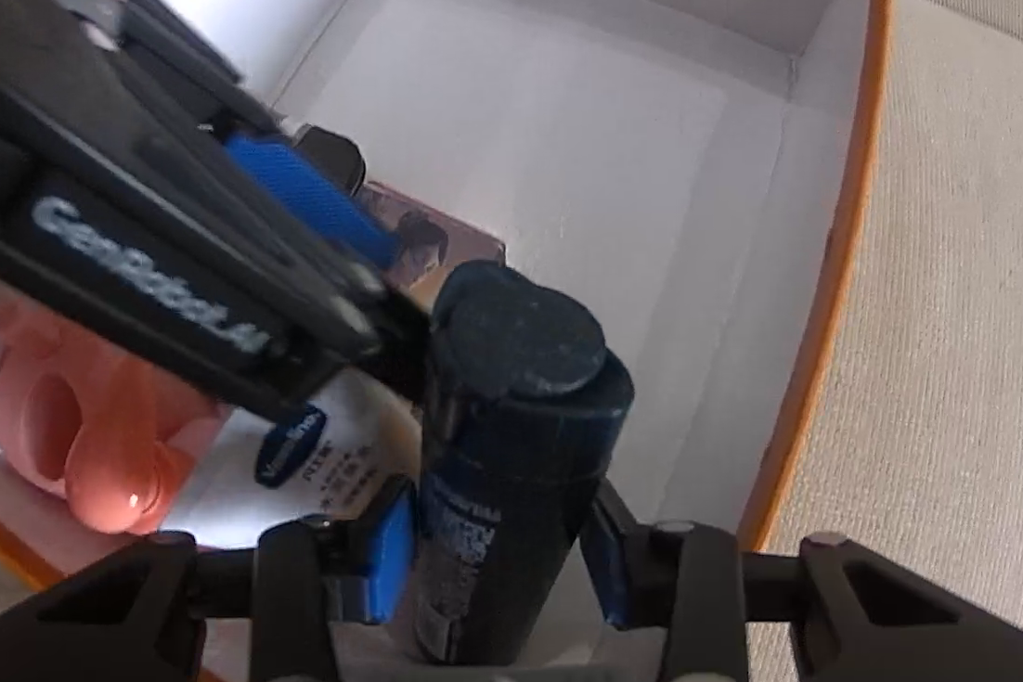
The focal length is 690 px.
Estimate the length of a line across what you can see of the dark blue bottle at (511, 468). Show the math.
True span ≈ 2.8 cm
Edge pixels: (423, 457), (602, 480)
Apparent span = √((602 − 423)² + (480 − 457)²) = 180 px
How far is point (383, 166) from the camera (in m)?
0.251
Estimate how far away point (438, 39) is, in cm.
27.3
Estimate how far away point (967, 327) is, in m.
0.232
